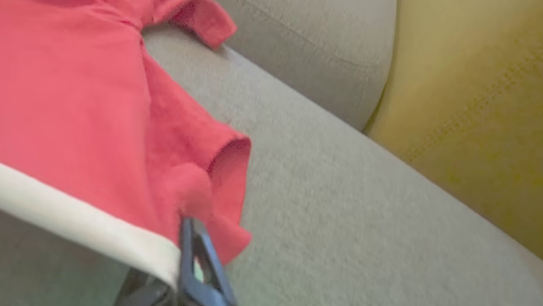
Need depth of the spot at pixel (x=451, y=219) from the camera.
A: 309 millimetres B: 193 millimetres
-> A
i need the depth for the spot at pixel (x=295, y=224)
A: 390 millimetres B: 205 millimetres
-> B
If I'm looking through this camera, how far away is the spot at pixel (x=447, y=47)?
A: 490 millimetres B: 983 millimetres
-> A
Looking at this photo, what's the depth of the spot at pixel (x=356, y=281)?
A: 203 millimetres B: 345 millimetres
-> A
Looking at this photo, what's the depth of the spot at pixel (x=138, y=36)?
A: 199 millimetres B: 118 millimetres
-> A
